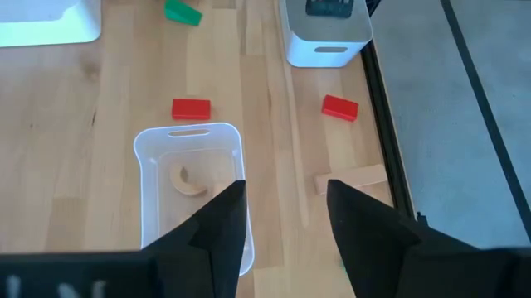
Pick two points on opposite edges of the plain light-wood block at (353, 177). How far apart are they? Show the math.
True size ≈ 12.3 cm
Edges: (315, 185), (385, 171)
Size in the image = √((385 - 315)² + (185 - 171)²) = 71 px
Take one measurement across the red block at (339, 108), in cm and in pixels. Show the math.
True size ≈ 6.3 cm
Edges: (322, 103), (357, 113)
Size in the image = √((357 - 322)² + (113 - 103)²) = 36 px
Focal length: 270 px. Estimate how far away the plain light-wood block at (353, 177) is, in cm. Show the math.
Depth = focal length · true size / size in the image = 270 · 12.3 / 71 = 46.8 cm
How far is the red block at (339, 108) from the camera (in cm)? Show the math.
Depth = focal length · true size / size in the image = 270 · 6.3 / 36 = 47.2 cm
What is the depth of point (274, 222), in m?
0.42
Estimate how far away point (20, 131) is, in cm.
41.0
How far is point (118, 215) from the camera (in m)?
0.39
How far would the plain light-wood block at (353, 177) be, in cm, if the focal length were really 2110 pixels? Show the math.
Depth = focal length · true size / size in the image = 2110 · 12.3 / 71 = 365.5 cm
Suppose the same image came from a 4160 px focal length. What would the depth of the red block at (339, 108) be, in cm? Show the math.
Depth = focal length · true size / size in the image = 4160 · 6.3 / 36 = 728.0 cm
